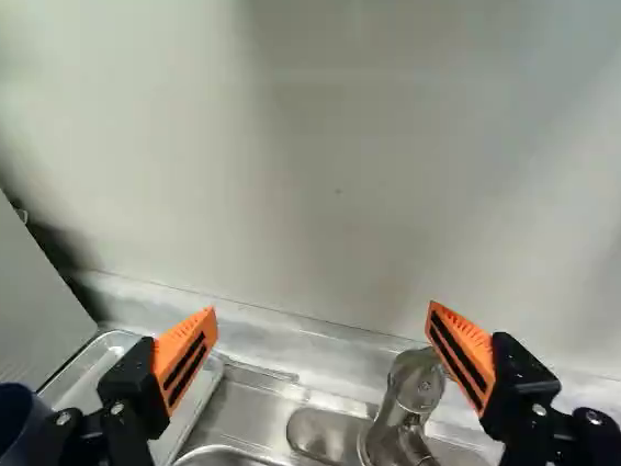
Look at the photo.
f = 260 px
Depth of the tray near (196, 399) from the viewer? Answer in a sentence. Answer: The tray near (196, 399) appears at a camera distance of 37.0 cm.
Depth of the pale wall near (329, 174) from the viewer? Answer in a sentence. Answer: The pale wall near (329, 174) appears at a camera distance of 26.3 cm.
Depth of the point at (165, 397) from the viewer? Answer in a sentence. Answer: The point at (165, 397) appears at a camera distance of 11.7 cm.
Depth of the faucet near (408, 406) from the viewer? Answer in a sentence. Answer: The faucet near (408, 406) appears at a camera distance of 22.1 cm.
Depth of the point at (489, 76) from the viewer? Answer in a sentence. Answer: The point at (489, 76) appears at a camera distance of 19.2 cm.
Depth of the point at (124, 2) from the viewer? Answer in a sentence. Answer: The point at (124, 2) appears at a camera distance of 23.4 cm.
